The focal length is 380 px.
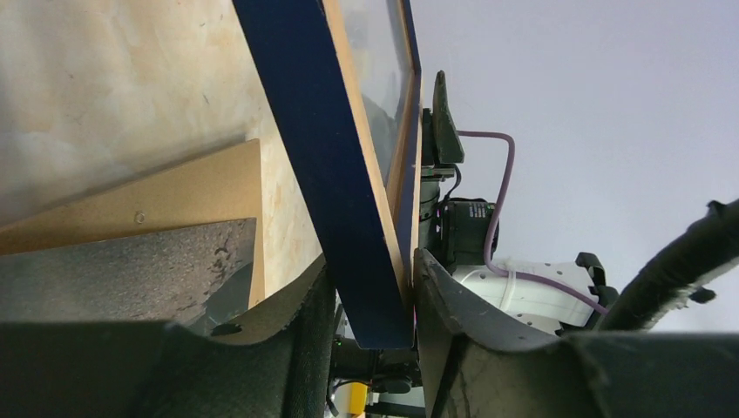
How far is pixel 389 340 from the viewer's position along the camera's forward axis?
0.13 metres

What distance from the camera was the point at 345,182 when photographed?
10.0cm

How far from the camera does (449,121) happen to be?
312 mm

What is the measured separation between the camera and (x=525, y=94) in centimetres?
71.7

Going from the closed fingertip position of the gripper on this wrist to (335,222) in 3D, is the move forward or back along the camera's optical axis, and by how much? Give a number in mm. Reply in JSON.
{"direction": "back", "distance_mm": 43}

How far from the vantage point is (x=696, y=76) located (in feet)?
2.21

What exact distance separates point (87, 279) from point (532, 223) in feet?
2.65

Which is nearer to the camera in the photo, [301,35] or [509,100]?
[301,35]

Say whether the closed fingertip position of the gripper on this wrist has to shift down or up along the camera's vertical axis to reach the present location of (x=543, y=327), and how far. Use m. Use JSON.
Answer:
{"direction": "down", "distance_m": 0.129}

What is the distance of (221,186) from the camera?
193mm

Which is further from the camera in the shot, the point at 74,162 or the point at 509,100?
the point at 509,100

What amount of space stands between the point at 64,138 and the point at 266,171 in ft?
0.54

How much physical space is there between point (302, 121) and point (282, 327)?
0.05 metres

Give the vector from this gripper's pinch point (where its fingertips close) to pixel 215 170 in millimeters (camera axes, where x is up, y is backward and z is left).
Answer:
(39, -37, 80)

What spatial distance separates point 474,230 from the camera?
0.40 metres

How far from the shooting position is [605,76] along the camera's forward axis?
0.69 meters

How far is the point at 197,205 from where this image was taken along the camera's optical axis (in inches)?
6.80

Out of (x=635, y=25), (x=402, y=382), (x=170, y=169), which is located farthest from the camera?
(x=635, y=25)

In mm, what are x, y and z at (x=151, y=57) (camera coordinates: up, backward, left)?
(58, -142, 86)

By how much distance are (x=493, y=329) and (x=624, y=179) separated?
830mm

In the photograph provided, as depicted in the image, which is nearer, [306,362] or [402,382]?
[306,362]

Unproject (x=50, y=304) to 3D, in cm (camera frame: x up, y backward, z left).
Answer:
(-2.6, -10.3, 9.0)

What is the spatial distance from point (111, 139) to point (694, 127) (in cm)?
90.7

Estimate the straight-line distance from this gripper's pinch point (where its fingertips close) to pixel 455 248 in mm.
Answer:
279

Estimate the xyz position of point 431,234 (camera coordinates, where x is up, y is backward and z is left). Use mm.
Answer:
(-28, -413, -61)

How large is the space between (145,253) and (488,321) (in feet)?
0.41

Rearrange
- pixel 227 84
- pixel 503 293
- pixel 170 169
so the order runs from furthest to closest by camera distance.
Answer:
pixel 503 293 → pixel 227 84 → pixel 170 169
